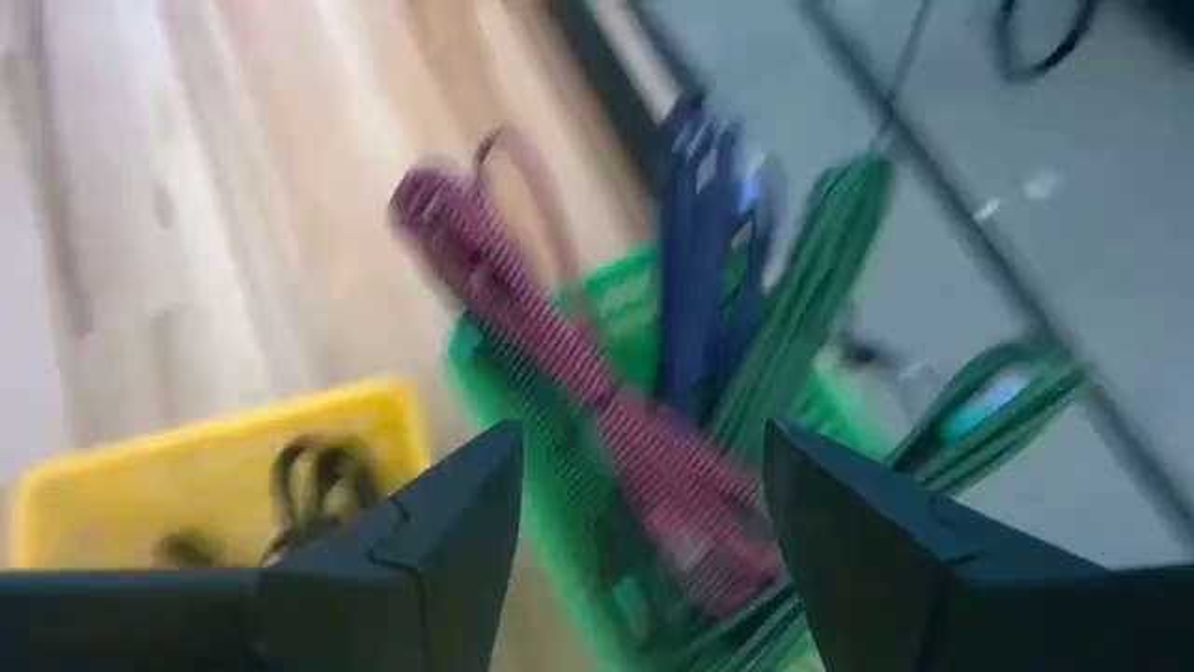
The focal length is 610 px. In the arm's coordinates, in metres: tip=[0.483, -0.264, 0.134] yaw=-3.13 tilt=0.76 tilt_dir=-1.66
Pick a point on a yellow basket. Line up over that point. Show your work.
Yellow basket: at (142, 488)
Where the gripper would land: (598, 508)
Error right in the picture ≈ -0.145 m
Error up in the picture ≈ 0.005 m
Picture right, in the arm's axes = (cos(yaw), sin(yaw)) = (cos(-3.13), sin(-3.13)) = (-1.000, -0.012)
Picture up, in the arm's axes = (-sin(yaw), cos(yaw)) = (0.012, -1.000)
Move = error right * picture right + error up * picture up = -0.145 * (-1.000, -0.012) + 0.005 * (0.012, -1.000) = (0.145, -0.003) m
Target = tip + move = (0.483, -0.264) + (0.145, -0.003) = (0.628, -0.267) m
Distance to move = sqrt(0.145^2 + (-0.003)^2) = 0.145 m
Lined up already (within 0.02 m)? 0.145 >= 0.02, so no
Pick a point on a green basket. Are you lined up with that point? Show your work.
Green basket: at (620, 288)
Where the gripper would land: (598, 508)
Error right in the picture ≈ 0.008 m
Error up in the picture ≈ 0.077 m
Picture right, in the arm's axes = (cos(yaw), sin(yaw)) = (cos(-3.13), sin(-3.13)) = (-1.000, -0.012)
Picture up, in the arm's axes = (-sin(yaw), cos(yaw)) = (0.012, -1.000)
Move = error right * picture right + error up * picture up = 0.008 * (-1.000, -0.012) + 0.077 * (0.012, -1.000) = (-0.007, -0.077) m
Target = tip + move = (0.483, -0.264) + (-0.007, -0.077) = (0.476, -0.341) m
Distance to move = sqrt((-0.007)^2 + (-0.077)^2) = 0.077 m
Lined up (within 0.02 m)? 0.077 >= 0.02, so no
